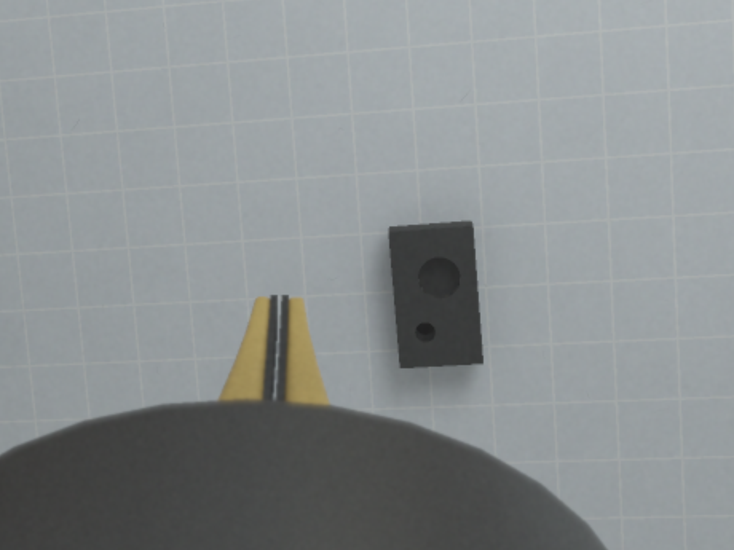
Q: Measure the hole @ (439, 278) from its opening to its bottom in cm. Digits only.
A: 0.5
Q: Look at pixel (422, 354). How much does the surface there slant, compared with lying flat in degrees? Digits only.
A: 0
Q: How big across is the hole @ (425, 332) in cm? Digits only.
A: 0.9
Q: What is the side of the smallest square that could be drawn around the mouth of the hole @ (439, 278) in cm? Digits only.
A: 1.8
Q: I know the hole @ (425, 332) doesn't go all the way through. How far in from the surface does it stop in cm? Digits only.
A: 1.3
